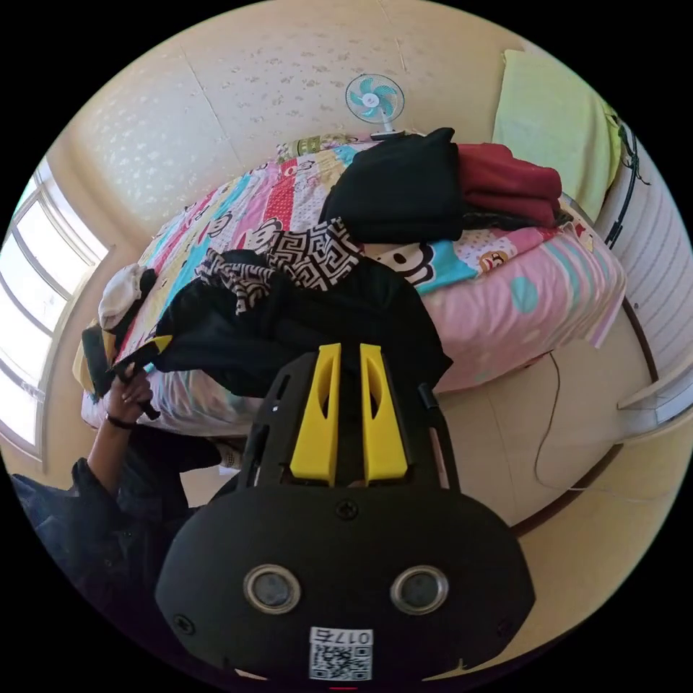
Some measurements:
**Question:** The surface at (487, 390) — depth?
**Answer:** About 0.894 m.

**Question:** Which sits in front relative to the camera, the surface at (466, 222) or the surface at (481, 303)?
**Answer:** The surface at (481, 303).

**Question:** the surface at (333, 512) vs the surface at (198, 419), which is further away
**Answer:** The surface at (198, 419).

